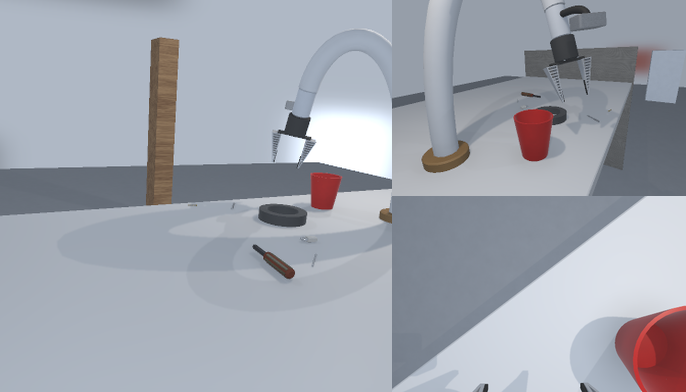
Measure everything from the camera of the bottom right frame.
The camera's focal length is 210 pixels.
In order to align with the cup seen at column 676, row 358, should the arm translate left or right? Right.
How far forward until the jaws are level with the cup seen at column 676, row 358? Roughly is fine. About 7cm.
